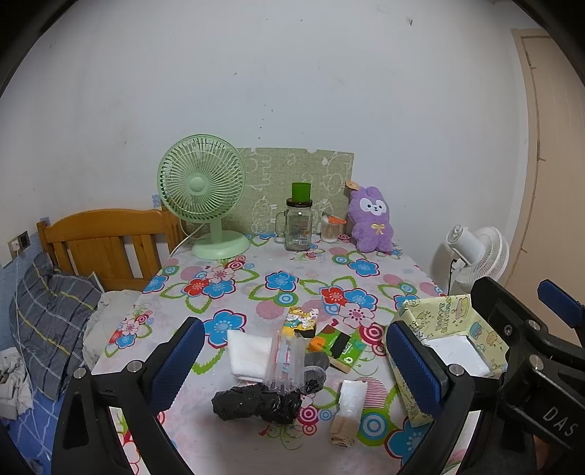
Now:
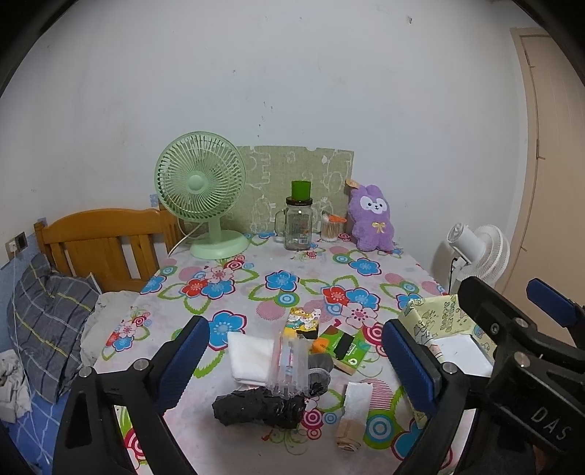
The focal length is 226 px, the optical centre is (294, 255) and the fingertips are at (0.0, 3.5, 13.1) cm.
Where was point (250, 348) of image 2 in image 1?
[249, 346]
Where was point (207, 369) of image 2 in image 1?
[207, 366]
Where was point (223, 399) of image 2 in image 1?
[222, 395]
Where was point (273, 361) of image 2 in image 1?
[271, 358]
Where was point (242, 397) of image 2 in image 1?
[241, 393]
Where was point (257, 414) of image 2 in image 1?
[255, 410]
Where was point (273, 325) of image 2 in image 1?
[272, 324]
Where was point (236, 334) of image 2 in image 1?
[235, 332]
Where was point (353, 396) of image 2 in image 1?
[347, 394]
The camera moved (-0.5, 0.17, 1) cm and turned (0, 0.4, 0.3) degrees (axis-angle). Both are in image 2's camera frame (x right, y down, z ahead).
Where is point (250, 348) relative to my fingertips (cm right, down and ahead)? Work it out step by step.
In image 1: (249, 346)
Lens distortion: small
With the camera's turn undone = (249, 346) rotated by (0, -0.4, -0.3) degrees = (248, 346)
Parallax in x = 248 - 250 = -2 px, too small to triangulate
Estimated depth: about 25.1 cm
Right of the camera: about -5.4 cm
Down from the camera: about 11.1 cm
From the fingertips = (right, down, depth) - fingertips = (-5.4, 11.1, 25.1) - (0.0, 3.5, 13.1) = (-5.4, 7.6, 12.0) cm
Between the fingers? no
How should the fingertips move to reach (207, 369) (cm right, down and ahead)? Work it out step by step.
In image 1: (207, 366)
Lens distortion: too large to triangulate
Estimated depth: about 27.1 cm
Right of the camera: about -12.4 cm
Down from the camera: about 16.0 cm
From the fingertips = (right, down, depth) - fingertips = (-12.4, 16.0, 27.1) - (0.0, 3.5, 13.1) = (-12.4, 12.5, 14.0) cm
Between the fingers? no
